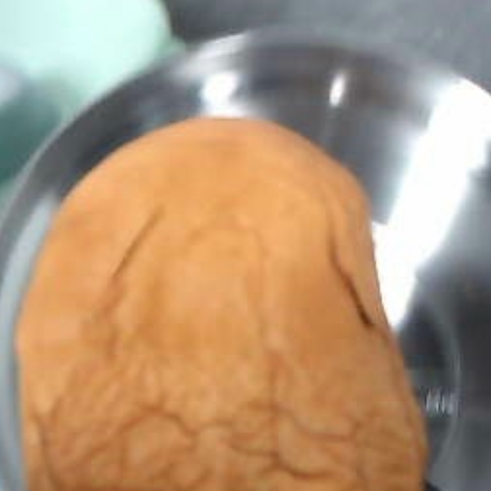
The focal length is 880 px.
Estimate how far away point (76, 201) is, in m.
0.10
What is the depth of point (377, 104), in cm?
23.1
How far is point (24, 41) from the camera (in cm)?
29.5
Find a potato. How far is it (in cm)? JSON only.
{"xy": [223, 429], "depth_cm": 8.6}
